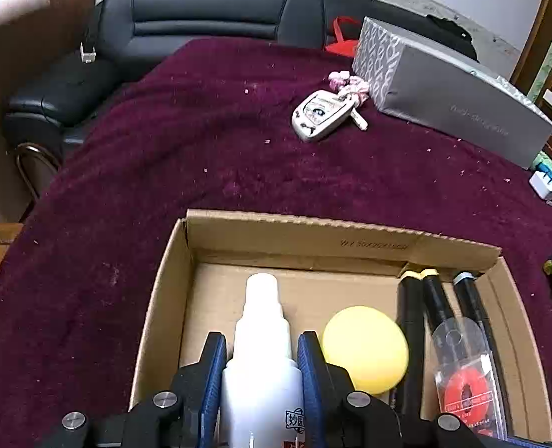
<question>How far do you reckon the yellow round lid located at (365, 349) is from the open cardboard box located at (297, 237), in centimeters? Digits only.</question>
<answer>6.2</answer>
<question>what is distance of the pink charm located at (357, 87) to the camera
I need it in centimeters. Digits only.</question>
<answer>33.9</answer>
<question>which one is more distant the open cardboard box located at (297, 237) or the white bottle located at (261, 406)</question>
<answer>open cardboard box</answer>
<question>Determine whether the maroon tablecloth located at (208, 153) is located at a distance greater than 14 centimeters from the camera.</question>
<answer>yes</answer>
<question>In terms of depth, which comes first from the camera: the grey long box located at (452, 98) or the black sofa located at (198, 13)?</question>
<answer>grey long box</answer>
